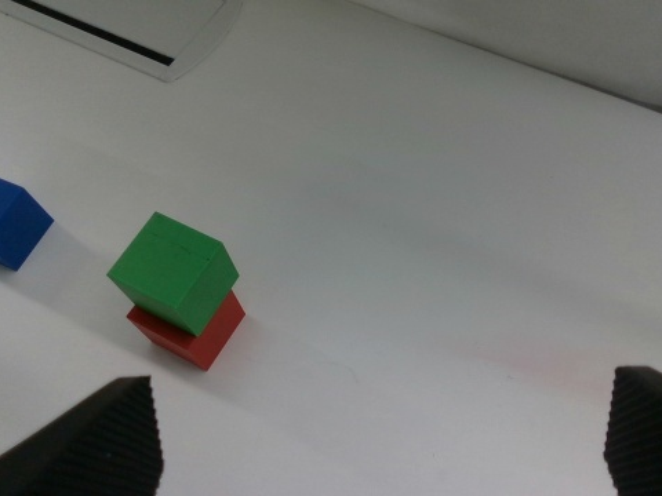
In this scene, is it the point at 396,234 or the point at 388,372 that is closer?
the point at 388,372

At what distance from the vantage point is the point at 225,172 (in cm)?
53.5

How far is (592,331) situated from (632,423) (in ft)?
1.23

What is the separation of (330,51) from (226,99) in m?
0.11

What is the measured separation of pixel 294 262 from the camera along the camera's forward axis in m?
0.49

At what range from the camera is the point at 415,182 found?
0.52 meters

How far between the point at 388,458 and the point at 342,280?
13.6cm

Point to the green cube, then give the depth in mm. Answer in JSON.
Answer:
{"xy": [171, 270], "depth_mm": 384}

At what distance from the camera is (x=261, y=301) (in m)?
0.48

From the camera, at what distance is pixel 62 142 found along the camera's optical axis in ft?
1.82

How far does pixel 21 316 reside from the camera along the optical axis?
48.2 cm

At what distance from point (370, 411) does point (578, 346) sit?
0.16 meters

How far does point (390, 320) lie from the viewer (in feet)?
1.52

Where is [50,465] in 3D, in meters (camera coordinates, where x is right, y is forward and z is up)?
(-0.038, 0.085, -0.029)

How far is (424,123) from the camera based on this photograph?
55.3 cm

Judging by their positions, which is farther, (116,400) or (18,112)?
(18,112)

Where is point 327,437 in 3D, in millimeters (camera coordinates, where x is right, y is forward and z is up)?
(-2, 426, -130)

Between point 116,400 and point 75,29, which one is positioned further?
point 75,29
